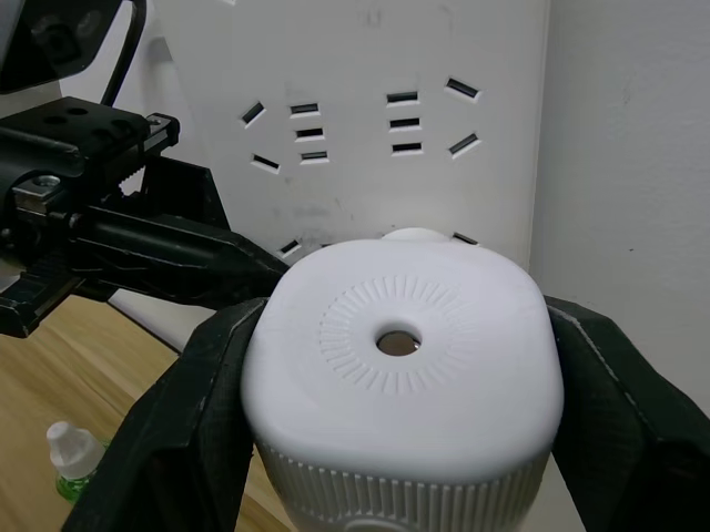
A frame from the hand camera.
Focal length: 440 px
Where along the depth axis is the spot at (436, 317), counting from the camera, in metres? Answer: 0.084m.
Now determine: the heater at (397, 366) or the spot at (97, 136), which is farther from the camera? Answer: The spot at (97, 136).
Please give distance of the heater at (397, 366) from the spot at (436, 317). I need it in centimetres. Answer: 1.3cm.
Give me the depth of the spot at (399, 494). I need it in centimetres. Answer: 6.5cm.
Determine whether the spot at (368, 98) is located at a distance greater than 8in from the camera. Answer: Nope.
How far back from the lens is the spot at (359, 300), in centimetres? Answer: 8.9cm.
